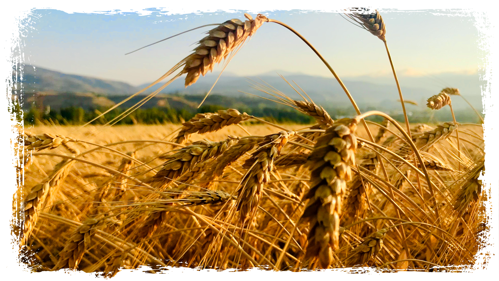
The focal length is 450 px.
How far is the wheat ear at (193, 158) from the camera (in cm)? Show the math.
Edges: (152, 185), (235, 137)
Real size ≈ 8.7 cm
Size in the image = √((235 − 152)² + (185 − 137)²) = 96 px
Distance = focal length × real size ÷ size in the image = 450 × 8.7 ÷ 96 = 40.8 cm
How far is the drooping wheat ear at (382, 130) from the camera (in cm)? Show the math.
Edges: (386, 119), (377, 143)
Real size ≈ 4.1 cm
Size in the image = √((386 − 377)² + (143 − 119)²) = 26 px
Distance = focal length × real size ÷ size in the image = 450 × 4.1 ÷ 26 = 71.0 cm
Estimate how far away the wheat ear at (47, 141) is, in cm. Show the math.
Edges: (23, 137), (76, 140)
Real size ≈ 5.5 cm
Size in the image = √((76 − 23)² + (140 − 137)²) = 53 px
Distance = focal length × real size ÷ size in the image = 450 × 5.5 ÷ 53 = 46.7 cm
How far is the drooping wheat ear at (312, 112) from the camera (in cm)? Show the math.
Edges: (295, 100), (332, 124)
Real size ≈ 4.8 cm
Size in the image = √((332 − 295)² + (124 − 100)²) = 44 px
Distance = focal length × real size ÷ size in the image = 450 × 4.8 ÷ 44 = 49.1 cm
